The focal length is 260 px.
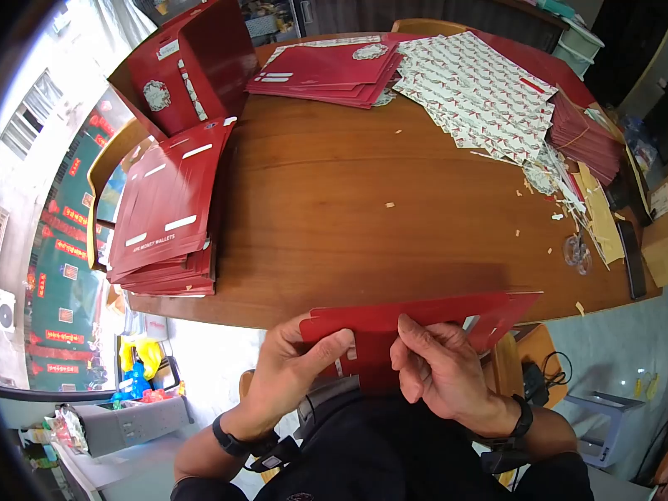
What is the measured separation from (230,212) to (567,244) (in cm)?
51.5

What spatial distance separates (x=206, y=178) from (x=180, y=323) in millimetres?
1176

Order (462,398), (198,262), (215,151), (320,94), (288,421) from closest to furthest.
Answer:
(462,398), (198,262), (215,151), (320,94), (288,421)

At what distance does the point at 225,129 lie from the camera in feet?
1.165

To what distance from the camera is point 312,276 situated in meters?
0.314

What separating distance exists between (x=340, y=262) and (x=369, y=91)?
0.280m

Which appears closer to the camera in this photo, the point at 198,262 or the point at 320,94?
the point at 198,262

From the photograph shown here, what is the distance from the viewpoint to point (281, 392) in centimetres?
20.3

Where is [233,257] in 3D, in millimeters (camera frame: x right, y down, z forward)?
(-140, 8, 339)

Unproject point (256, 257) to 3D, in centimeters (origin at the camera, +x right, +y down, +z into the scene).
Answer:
(-10.5, 0.8, 33.4)

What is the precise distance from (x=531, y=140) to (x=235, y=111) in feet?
1.802

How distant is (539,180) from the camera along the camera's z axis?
308 mm

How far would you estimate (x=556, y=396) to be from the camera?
40.3 cm

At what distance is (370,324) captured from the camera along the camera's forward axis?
0.244m

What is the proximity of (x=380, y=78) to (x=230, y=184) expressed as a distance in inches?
11.82

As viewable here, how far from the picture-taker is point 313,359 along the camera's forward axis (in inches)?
8.46

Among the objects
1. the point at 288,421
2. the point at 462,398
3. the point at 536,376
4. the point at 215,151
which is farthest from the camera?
the point at 288,421

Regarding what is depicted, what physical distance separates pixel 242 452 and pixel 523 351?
657 millimetres

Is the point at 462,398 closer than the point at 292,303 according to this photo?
Yes

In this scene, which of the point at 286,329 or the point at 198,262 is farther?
the point at 198,262

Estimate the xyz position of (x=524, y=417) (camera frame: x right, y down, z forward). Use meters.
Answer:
(0.212, 0.191, 0.184)

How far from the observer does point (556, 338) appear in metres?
0.789

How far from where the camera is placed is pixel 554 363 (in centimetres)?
44.6
